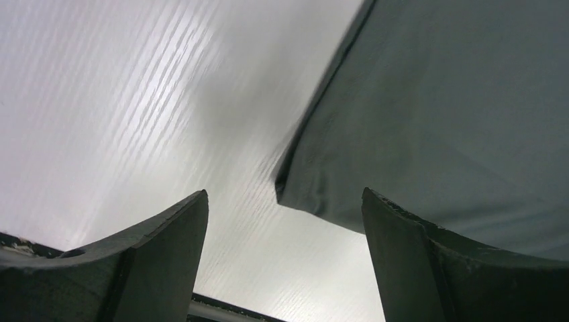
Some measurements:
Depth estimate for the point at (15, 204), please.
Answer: 17.8 centimetres
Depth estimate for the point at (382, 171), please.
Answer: 21.2 centimetres
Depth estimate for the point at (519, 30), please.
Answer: 18.8 centimetres
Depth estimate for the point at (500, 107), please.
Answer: 20.7 centimetres
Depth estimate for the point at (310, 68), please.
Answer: 17.6 centimetres
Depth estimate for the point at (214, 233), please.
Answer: 20.9 centimetres
